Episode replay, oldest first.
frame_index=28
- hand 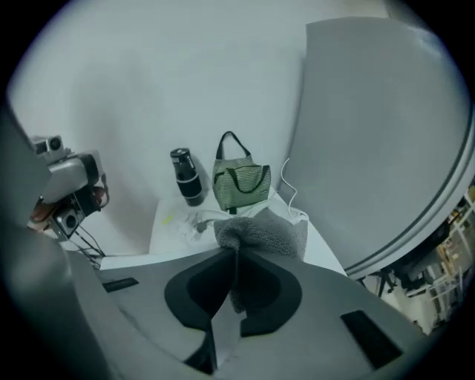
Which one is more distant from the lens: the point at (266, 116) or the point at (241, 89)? point at (266, 116)
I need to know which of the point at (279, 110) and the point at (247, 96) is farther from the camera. point at (279, 110)
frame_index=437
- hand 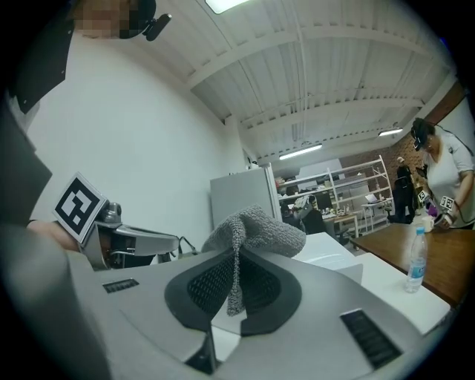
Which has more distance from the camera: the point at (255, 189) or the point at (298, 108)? point at (298, 108)
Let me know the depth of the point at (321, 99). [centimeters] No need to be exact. 182
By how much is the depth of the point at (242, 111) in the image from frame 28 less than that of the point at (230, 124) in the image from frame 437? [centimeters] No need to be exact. 176
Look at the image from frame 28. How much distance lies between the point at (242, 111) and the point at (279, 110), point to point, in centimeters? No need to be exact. 22
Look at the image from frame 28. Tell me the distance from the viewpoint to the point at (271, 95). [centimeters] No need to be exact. 45
